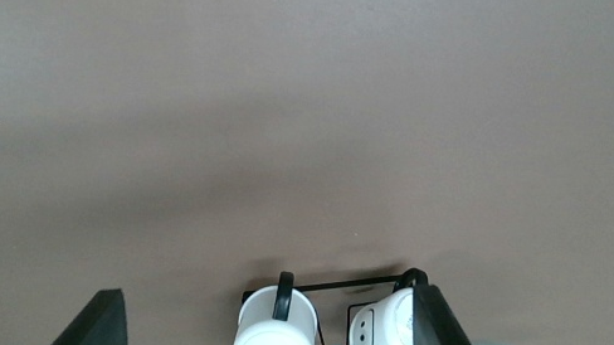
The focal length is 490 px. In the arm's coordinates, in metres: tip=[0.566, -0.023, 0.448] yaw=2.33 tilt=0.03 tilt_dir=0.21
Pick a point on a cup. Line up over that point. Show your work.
Cup: pixel (276, 339)
Going straight down, the gripper lands at: (295, 115)
Offset right in the image ≈ -0.021 m
Offset up in the image ≈ -0.213 m
Image right, in the arm's axes = (cos(yaw), sin(yaw)) = (cos(2.33), sin(2.33)) = (-0.688, 0.725)
Image up, in the arm's axes = (-sin(yaw), cos(yaw)) = (-0.725, -0.688)
Move = offset right × image right + offset up × image up = -0.021 × (-0.688, 0.725) + (-0.213) × (-0.725, -0.688) = (0.169, 0.131) m
Goal = tip + move = (0.566, -0.023) + (0.169, 0.131) = (0.735, 0.108) m
Distance to move = √(0.169² + 0.131²) = 0.214 m
Lined up already (within 0.02 m)? 0.214 ≥ 0.02, so no
